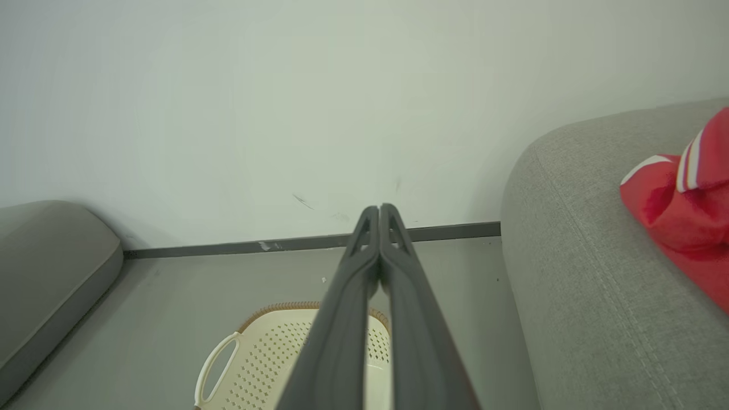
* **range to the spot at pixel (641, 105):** 0.42 m
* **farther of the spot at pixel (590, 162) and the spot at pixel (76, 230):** the spot at pixel (76, 230)
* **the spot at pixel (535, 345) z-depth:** 0.30 m
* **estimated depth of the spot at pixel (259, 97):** 0.55 m
